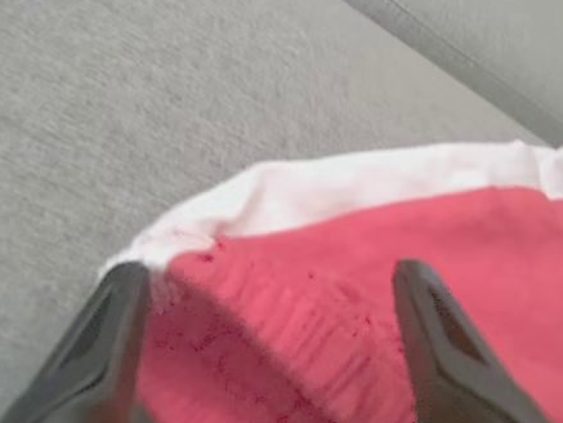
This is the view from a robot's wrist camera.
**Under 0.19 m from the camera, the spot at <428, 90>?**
no

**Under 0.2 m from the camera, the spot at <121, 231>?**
yes

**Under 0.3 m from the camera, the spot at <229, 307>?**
yes

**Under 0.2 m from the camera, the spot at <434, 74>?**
no

